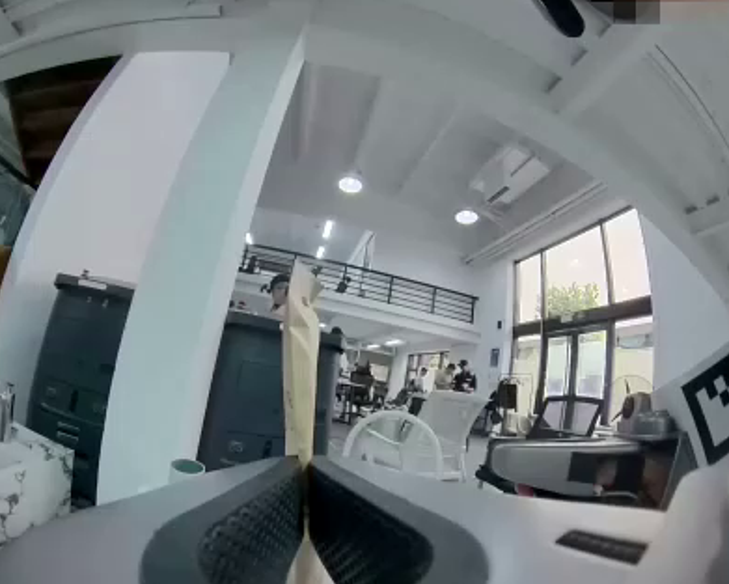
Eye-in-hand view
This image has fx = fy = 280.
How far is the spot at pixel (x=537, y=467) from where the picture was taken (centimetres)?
16.0

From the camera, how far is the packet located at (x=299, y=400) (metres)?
0.099

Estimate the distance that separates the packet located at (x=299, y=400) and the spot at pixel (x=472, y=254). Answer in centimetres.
795.8

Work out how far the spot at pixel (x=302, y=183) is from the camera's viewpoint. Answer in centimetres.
641.9

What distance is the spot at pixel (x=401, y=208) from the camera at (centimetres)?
722.1

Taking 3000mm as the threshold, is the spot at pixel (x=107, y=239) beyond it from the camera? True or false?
false

